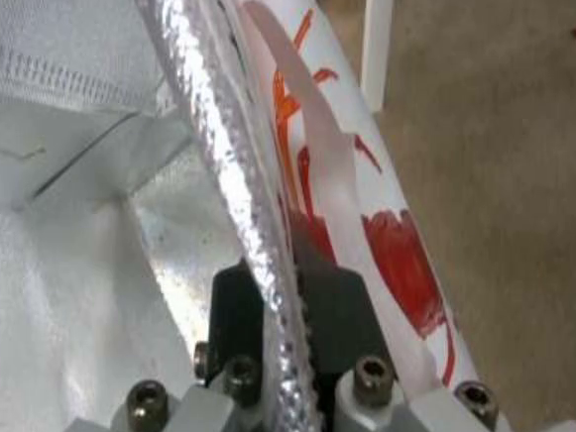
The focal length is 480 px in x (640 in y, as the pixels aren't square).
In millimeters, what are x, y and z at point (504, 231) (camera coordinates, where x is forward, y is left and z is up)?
(938, -398, -23)

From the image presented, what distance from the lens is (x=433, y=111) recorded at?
1113 millimetres

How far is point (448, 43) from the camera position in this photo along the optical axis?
47.74 inches

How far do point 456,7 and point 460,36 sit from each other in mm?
88

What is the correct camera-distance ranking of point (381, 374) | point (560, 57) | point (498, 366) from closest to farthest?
point (381, 374) < point (498, 366) < point (560, 57)

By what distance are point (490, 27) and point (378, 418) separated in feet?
4.172

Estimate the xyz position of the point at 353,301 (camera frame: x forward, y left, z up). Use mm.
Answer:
(117, -15, -16)

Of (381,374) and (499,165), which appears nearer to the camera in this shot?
(381,374)

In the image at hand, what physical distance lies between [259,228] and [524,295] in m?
0.886

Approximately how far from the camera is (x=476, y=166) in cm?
102.0

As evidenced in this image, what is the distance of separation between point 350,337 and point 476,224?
2.995ft

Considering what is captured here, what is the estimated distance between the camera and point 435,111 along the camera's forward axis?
3.644 ft

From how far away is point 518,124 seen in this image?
1.058 m

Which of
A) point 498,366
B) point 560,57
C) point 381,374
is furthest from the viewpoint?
point 560,57

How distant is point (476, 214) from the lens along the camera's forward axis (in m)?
0.964

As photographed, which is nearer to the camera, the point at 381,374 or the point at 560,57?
the point at 381,374

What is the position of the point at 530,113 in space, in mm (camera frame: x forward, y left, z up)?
(1069, -505, 160)

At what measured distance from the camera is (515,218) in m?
0.950

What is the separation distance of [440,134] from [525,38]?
301 millimetres

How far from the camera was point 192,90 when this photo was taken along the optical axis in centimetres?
9.0

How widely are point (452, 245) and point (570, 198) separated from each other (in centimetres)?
22.9

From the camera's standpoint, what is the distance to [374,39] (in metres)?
1.023
